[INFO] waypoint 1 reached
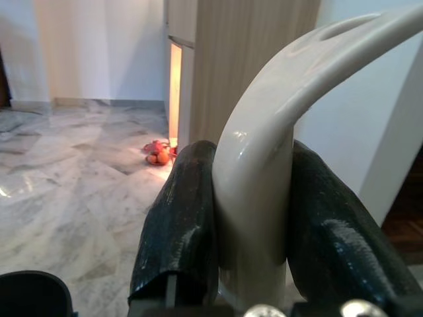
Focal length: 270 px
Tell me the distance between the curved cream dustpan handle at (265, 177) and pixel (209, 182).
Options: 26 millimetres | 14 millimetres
14 millimetres
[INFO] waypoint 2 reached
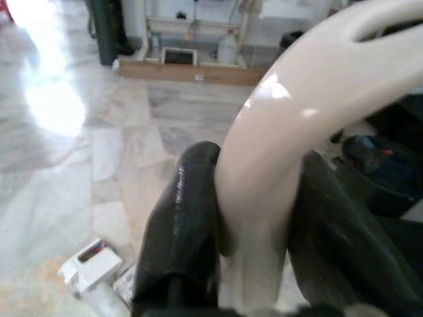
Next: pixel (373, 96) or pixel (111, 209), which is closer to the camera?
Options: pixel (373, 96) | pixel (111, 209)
pixel (373, 96)
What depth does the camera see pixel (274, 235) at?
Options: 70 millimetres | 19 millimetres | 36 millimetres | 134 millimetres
70 millimetres
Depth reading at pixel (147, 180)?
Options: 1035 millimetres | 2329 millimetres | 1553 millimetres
1035 millimetres
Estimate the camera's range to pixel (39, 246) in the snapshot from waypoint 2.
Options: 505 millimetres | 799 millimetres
799 millimetres
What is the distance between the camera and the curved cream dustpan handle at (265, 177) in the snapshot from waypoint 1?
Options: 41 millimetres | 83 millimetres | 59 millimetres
59 millimetres
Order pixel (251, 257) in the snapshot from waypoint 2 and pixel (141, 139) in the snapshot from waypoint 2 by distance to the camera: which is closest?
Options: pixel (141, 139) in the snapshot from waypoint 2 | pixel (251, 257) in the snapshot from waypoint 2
pixel (251, 257) in the snapshot from waypoint 2
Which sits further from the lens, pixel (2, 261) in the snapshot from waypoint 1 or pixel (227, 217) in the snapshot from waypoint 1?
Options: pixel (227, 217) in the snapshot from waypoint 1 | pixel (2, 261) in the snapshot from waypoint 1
pixel (2, 261) in the snapshot from waypoint 1
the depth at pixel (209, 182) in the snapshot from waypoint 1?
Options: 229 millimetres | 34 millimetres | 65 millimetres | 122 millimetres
65 millimetres
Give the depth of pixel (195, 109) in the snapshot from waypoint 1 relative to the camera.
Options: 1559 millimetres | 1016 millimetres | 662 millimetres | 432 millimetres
1016 millimetres
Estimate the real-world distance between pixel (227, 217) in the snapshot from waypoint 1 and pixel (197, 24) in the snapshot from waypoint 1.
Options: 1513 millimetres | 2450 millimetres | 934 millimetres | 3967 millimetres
934 millimetres
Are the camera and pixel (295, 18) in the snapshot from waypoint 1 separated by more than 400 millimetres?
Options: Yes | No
Yes
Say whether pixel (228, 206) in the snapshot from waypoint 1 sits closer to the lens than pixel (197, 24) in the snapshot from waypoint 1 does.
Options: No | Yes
Yes
